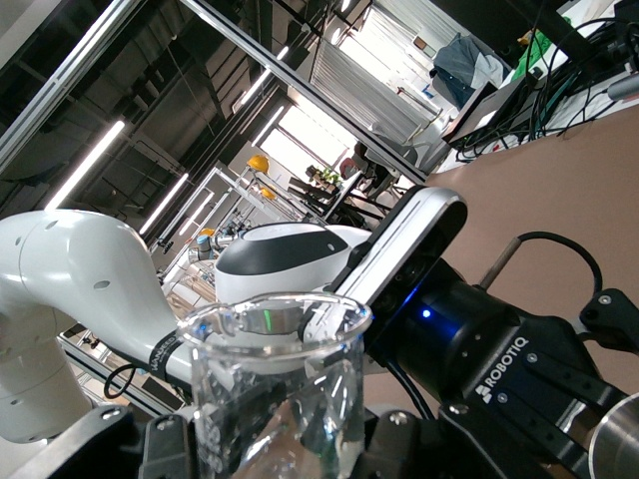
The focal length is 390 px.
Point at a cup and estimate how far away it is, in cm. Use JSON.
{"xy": [276, 378], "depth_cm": 9.3}
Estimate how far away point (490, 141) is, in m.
1.026
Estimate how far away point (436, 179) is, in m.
1.249
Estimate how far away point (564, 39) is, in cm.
75.0
